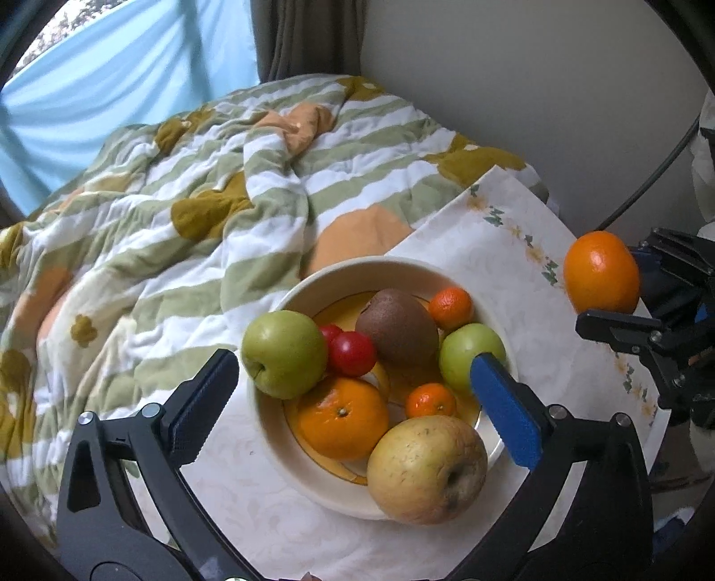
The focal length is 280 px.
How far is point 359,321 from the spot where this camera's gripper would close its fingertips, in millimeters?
63

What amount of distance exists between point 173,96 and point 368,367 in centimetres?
130.2

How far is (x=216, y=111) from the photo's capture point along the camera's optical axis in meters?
0.682

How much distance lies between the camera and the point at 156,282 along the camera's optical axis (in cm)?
42.6

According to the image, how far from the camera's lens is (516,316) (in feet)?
0.794

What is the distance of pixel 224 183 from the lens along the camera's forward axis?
1.814ft

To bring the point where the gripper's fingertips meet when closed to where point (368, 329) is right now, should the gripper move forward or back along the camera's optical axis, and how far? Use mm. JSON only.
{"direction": "forward", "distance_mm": 56}

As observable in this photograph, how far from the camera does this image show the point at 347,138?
26.47 inches

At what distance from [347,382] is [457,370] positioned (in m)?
0.075

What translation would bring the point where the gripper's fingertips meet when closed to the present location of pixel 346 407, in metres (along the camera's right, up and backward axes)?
(-0.006, -0.042, -0.015)

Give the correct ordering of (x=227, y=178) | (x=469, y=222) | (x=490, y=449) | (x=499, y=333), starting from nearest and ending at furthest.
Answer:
(x=490, y=449)
(x=499, y=333)
(x=469, y=222)
(x=227, y=178)

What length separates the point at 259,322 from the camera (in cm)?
15.2

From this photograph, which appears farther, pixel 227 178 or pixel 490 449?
pixel 227 178

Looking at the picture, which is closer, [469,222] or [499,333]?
[499,333]

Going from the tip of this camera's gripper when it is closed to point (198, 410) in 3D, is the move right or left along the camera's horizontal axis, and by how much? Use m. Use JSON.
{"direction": "left", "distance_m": 0.052}

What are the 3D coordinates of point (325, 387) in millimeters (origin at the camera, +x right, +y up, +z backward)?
(-18, -69, -157)

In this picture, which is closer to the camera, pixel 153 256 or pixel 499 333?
pixel 499 333

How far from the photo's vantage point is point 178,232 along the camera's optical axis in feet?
1.460

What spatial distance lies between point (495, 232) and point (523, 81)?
0.641 metres

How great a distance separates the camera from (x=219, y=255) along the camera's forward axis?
1.499ft

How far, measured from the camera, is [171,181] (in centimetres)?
57.2

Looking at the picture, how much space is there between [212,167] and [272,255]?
372mm

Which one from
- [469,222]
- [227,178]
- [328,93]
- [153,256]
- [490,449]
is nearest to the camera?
[490,449]

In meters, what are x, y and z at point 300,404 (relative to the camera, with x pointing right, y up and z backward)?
(-0.035, -0.082, -0.156)

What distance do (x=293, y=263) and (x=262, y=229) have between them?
7.7 centimetres

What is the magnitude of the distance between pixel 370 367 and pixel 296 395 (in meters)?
0.050

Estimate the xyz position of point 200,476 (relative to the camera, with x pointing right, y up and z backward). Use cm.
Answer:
(-12.6, -16.5, -15.0)
